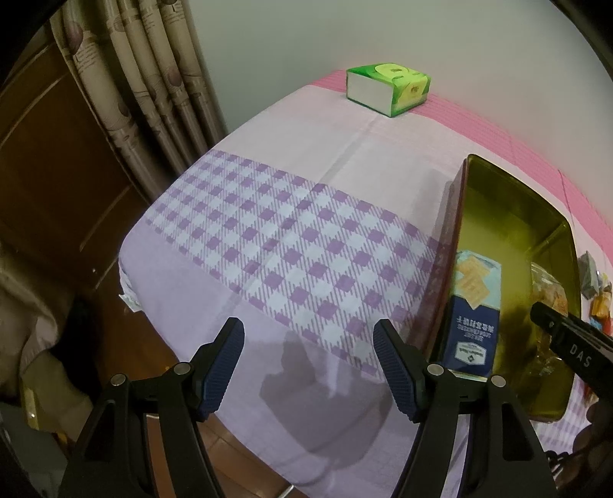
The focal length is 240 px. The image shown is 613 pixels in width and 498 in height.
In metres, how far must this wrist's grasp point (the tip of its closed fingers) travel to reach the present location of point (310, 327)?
0.05

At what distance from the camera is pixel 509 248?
0.627 ft

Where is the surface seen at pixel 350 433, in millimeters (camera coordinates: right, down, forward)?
(31, 127, 136)

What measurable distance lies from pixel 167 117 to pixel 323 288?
835mm

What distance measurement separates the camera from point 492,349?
0.13 metres

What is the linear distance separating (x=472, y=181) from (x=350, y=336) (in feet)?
0.75

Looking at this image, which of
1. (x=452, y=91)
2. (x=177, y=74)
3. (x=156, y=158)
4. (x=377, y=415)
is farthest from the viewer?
(x=156, y=158)

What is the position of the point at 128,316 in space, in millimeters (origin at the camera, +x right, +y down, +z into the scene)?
(-731, 235, 743)

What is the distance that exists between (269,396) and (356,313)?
92 millimetres

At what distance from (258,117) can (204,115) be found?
0.62 meters

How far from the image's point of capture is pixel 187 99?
626mm

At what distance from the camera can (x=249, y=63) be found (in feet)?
1.74

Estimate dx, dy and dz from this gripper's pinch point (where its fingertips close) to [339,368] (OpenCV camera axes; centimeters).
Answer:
(2.4, 4.6, 2.8)

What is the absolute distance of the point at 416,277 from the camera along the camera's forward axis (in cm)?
18.7

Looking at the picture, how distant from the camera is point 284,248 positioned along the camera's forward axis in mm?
208

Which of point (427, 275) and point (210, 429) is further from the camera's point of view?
point (210, 429)

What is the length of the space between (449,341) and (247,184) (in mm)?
248

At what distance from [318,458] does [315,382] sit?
0.06m

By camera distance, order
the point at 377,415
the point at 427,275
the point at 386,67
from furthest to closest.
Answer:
the point at 386,67, the point at 427,275, the point at 377,415

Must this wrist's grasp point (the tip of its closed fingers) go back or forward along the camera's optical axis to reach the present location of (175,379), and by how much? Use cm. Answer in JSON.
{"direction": "back", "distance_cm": 6.8}

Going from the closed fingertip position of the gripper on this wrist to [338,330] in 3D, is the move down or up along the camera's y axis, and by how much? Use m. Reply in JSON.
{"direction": "down", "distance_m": 0.019}

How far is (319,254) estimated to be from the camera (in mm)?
202

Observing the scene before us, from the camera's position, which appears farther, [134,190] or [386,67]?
[134,190]

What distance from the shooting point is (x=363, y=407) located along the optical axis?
14.4 cm

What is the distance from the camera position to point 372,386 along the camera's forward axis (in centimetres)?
15.1

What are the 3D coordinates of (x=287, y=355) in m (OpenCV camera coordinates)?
(-0.015, 0.072, 0.166)

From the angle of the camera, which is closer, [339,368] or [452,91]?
[339,368]
